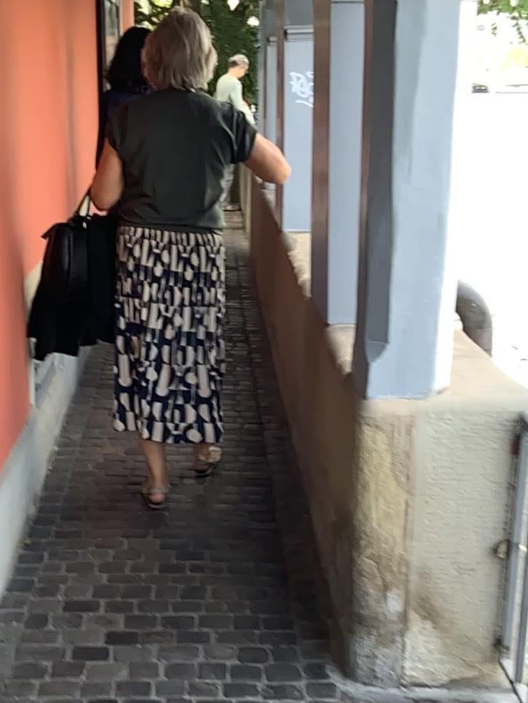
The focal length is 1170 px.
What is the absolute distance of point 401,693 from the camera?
9.54 feet

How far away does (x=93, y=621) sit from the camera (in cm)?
321

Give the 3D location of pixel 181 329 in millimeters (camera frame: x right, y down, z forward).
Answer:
(-279, -72, 3987)

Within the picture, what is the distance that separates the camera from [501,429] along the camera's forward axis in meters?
2.82

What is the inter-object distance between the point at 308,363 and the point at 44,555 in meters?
1.16

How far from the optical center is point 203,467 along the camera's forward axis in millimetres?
4356

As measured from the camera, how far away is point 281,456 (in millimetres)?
4194

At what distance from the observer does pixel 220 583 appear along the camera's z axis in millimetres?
3498

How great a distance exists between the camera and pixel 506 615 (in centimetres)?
279

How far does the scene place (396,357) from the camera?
2.77 meters

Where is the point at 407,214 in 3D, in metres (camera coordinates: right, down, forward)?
(0.32, -0.31, 2.69)

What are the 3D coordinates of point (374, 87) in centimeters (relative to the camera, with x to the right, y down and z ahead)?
(24, -58, 269)

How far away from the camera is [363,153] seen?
108 inches
